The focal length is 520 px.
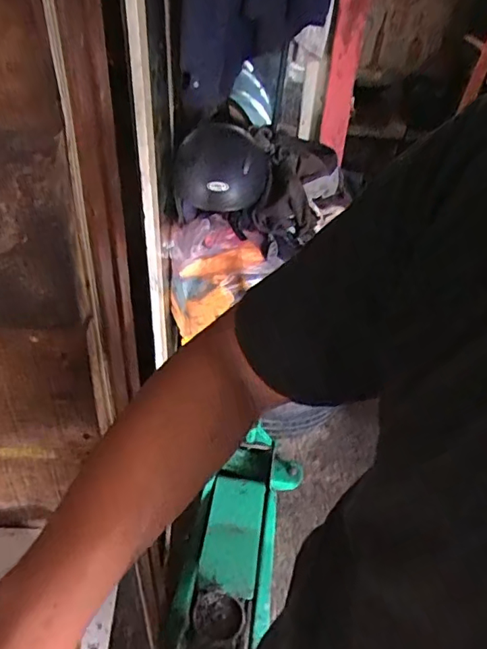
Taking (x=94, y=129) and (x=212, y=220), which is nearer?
(x=94, y=129)

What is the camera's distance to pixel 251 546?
48.99 inches

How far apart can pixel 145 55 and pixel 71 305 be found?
2.552ft

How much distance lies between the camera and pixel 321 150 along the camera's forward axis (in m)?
1.539

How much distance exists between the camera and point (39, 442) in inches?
23.16

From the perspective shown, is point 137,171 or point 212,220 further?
point 212,220

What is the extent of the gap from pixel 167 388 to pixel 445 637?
21.3 centimetres

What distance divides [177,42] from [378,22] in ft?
4.550

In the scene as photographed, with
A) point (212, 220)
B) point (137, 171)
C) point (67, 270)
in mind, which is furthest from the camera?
point (212, 220)

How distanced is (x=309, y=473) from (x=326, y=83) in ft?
3.812

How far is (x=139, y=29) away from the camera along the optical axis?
3.243 feet

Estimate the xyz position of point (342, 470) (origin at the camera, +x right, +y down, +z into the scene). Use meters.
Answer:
(0.298, 0.440, 1.570)

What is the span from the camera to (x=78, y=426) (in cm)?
56.4

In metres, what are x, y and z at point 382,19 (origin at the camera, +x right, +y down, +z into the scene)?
(0.631, -1.382, 2.359)

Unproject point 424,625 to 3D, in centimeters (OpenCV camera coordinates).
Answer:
(8.3, 13.7, 23.8)

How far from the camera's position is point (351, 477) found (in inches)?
62.38

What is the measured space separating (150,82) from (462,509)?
105.9cm

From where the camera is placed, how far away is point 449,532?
222 mm

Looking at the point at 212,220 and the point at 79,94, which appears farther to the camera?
the point at 212,220

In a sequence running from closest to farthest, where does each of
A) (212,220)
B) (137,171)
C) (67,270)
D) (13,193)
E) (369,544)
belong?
(369,544) < (13,193) < (67,270) < (137,171) < (212,220)

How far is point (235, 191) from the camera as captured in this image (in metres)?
1.247

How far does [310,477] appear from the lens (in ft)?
5.049

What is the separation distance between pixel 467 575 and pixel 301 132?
5.156 ft
